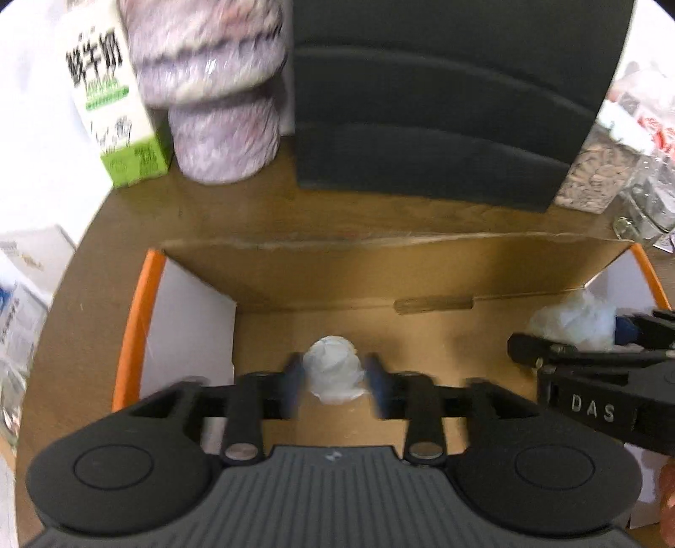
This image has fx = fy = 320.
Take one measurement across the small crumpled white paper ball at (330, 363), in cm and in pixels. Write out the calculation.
Real size: about 3.9 cm
Opposite edges: (323, 337), (342, 403)
Size in pixels = sqrt((342 - 323)^2 + (403 - 337)^2) = 69 px
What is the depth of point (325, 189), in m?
0.277
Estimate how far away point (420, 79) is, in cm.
18.8
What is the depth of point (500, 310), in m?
0.208
